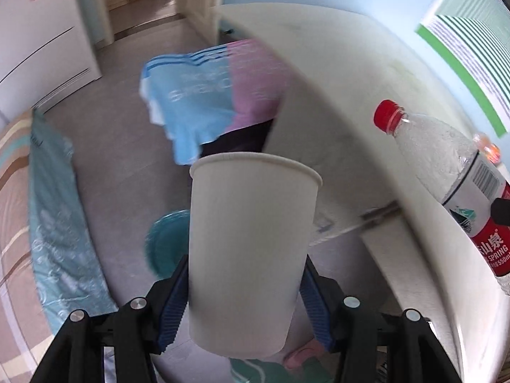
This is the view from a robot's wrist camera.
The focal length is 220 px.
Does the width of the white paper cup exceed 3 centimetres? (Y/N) Y
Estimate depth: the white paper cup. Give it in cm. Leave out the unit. 8.8
